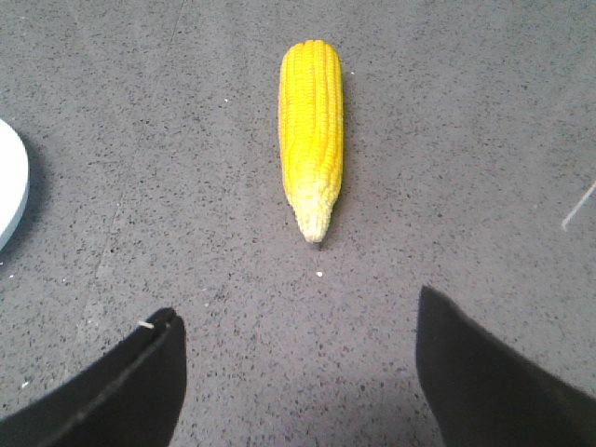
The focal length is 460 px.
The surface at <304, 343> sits 0.283 m from the camera.
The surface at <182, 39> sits 0.449 m from the camera.
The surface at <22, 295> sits 0.296 m from the camera.
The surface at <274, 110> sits 0.398 m from the camera.
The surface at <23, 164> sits 0.333 m from the camera.
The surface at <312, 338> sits 0.285 m from the camera.
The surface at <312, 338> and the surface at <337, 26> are 0.326 m apart.
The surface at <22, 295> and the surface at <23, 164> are 0.098 m apart.
